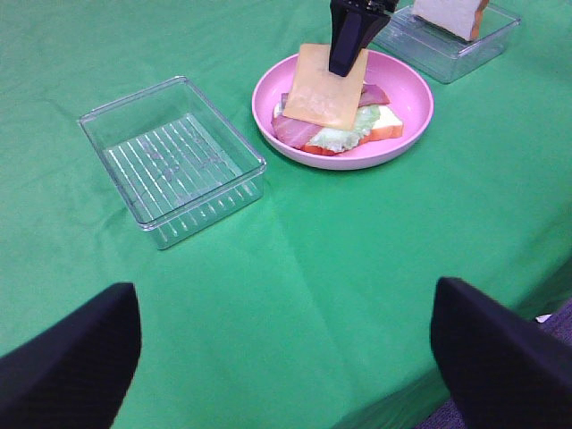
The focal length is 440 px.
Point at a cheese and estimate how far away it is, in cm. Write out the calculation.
Location: (323, 97)
Edges: (295, 75), (360, 92)
Size in the image = √((360 - 295)² + (92 - 75)²) = 67 px
Physical size ≈ 7.6 cm
Depth = focal length · physical size / size in the image = 440 · 7.6 / 67 = 49.9 cm
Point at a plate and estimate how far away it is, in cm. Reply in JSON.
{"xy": [409, 94], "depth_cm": 54.3}
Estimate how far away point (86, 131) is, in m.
0.477
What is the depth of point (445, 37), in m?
0.649
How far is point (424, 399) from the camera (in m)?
0.388
